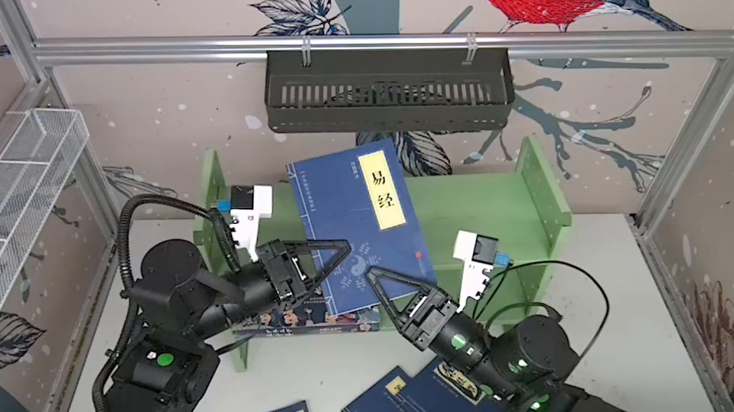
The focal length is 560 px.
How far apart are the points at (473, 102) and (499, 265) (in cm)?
42.4
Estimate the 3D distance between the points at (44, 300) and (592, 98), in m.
1.08
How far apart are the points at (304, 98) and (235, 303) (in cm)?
49.0
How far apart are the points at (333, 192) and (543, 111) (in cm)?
61.6
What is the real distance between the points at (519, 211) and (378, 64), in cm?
34.6
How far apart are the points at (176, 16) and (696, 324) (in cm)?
112.1
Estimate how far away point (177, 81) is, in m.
1.02
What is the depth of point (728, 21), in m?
0.93
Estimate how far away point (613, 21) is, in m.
0.94
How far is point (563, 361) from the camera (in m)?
0.54
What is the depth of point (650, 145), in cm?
112.4
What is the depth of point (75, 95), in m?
1.02
